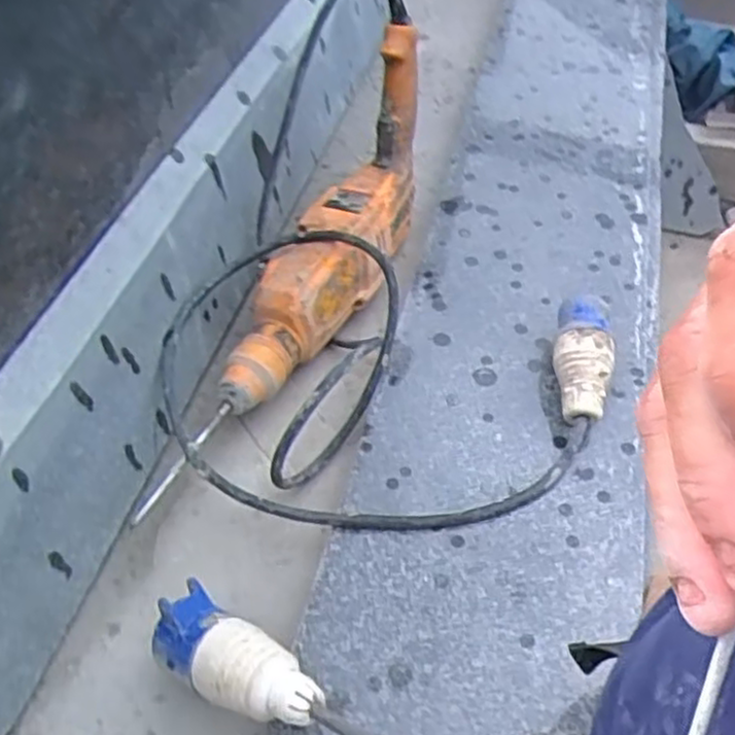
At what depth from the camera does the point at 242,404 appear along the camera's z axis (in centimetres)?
60.4

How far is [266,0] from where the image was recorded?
0.781m

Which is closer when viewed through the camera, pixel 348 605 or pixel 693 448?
pixel 693 448

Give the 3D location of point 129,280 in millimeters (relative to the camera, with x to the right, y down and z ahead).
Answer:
(-175, -64, 563)

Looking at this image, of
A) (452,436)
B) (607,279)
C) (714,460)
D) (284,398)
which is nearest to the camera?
(714,460)

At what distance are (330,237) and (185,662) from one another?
36.8 cm

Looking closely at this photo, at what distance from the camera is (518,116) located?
907mm

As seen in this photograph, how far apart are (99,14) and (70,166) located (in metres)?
0.101

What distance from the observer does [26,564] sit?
0.474m

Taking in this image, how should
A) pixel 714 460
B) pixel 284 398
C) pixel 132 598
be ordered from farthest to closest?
1. pixel 284 398
2. pixel 132 598
3. pixel 714 460

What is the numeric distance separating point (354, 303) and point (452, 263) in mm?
106

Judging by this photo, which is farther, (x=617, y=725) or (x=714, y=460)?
(x=617, y=725)

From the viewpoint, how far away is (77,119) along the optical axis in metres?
0.509

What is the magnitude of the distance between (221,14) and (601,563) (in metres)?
0.565

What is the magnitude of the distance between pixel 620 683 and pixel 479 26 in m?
1.069

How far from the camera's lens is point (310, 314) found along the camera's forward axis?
641mm

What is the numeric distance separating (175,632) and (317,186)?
1.790 ft

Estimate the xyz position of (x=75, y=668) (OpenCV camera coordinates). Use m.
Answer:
(-0.193, 0.199, 0.505)

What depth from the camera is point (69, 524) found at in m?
0.512

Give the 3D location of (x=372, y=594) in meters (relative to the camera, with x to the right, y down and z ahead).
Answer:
(0.003, 0.152, 0.511)

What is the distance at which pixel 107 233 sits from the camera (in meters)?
0.560

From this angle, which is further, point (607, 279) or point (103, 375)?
point (607, 279)

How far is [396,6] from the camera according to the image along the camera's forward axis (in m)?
0.707
